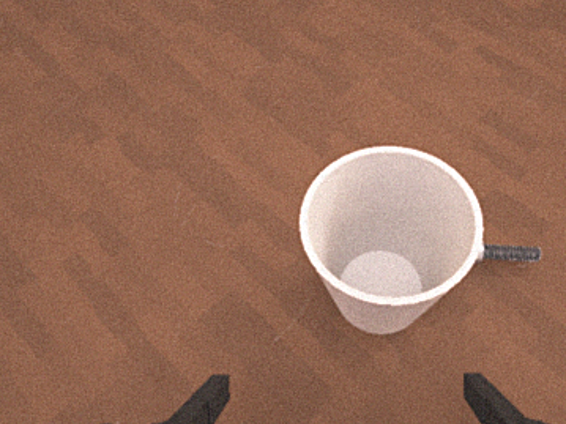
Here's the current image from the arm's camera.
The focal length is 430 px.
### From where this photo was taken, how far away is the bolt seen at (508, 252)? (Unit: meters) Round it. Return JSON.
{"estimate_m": 0.24}

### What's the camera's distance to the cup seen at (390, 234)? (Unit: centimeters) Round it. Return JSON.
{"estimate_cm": 25}

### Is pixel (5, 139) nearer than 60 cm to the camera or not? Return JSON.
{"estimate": true}

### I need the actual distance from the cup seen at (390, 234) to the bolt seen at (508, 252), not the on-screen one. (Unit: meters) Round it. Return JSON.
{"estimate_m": 0.07}

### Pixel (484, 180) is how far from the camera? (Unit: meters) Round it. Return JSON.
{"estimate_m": 0.28}

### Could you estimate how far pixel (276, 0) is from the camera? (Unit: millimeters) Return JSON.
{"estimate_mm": 411}

